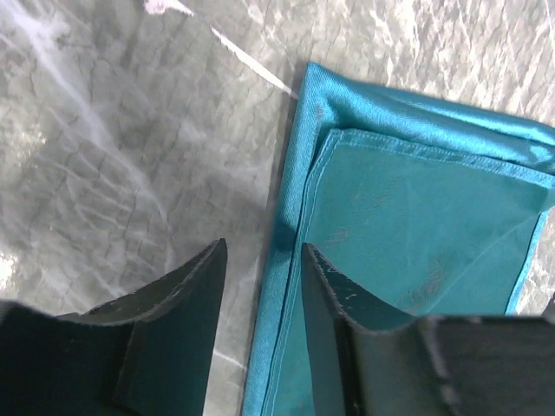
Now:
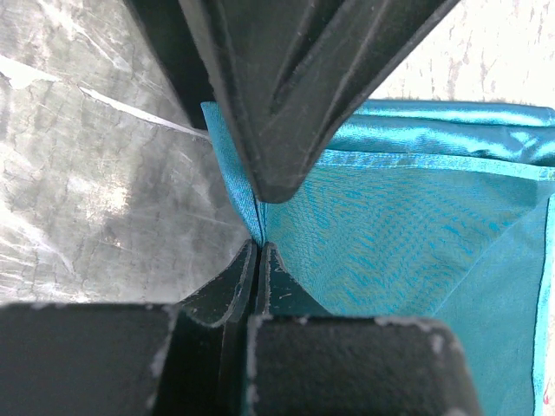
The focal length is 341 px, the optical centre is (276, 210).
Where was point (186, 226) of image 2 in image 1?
[276, 192]
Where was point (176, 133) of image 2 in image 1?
[288, 98]
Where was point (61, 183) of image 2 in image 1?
[173, 127]
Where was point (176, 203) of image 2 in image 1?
[273, 169]
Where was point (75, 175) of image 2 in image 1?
[188, 122]
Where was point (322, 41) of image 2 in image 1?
moved
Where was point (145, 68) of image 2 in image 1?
[276, 23]
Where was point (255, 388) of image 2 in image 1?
on the gripper
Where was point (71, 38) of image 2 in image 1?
out of view
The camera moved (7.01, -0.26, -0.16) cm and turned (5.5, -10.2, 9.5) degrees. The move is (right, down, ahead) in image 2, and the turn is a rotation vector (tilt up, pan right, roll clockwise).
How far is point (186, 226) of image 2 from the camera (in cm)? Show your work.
Same point in image 1: (276, 192)
Lens distortion: small
Without the rotation = (276, 192) rotated by (-5.5, 10.2, -9.5) degrees = (337, 220)
Disparity in x = 337 - 186 = 151 px
Pixels from centre = 337 - 276 = 61 px
Depth = (focal length * move right - pixels from centre * move ahead) / disparity = (341 * 7.01 - 61 * (-0.16)) / 151 = (2390.41 - (-9.76)) / 151 = 2400.17 / 151 = 15.9 cm
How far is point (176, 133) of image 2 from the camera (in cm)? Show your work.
Same point in image 1: (288, 98)
Lens distortion: small
Without the rotation = (288, 98) rotated by (-5.5, 10.2, -9.5) degrees = (332, 126)
Disparity in x = 332 - 176 = 156 px
Pixels from centre = 332 - 276 = 56 px
Depth = (focal length * move right - pixels from centre * move ahead) / disparity = (341 * 7.01 - 56 * (-0.16)) / 156 = (2390.41 - (-8.96)) / 156 = 2399.37 / 156 = 15.4 cm
